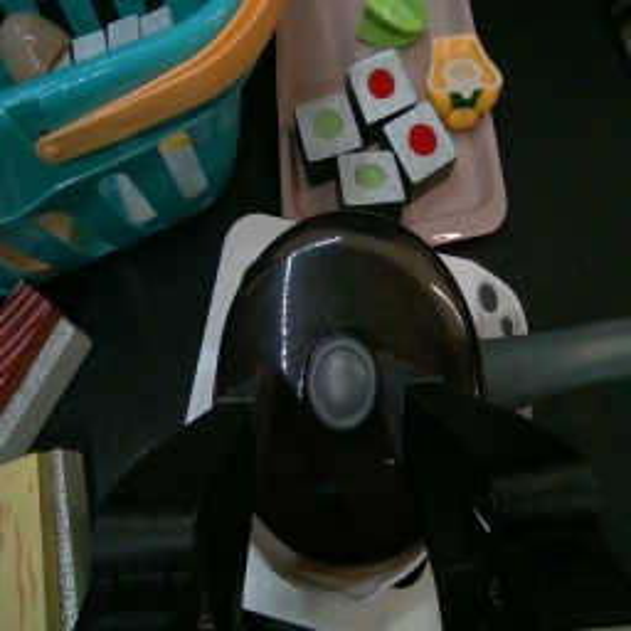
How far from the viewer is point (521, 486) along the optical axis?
72mm

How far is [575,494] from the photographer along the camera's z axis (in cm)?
7.2

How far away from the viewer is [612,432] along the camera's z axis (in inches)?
9.49

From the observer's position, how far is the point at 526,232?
26.7cm

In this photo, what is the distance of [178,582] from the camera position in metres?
0.068

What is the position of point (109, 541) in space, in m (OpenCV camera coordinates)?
(-0.037, 0.030, 0.068)

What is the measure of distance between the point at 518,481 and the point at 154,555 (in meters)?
0.068

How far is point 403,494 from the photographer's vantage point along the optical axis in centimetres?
14.0

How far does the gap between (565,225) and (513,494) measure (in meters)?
0.251

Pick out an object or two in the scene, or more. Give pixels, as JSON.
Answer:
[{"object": "dark pan", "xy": [346, 333]}]

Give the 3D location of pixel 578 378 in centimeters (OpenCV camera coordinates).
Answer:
(13.1, 2.3, 19.3)

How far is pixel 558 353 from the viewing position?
0.194 meters

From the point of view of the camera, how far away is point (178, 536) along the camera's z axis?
6.9cm
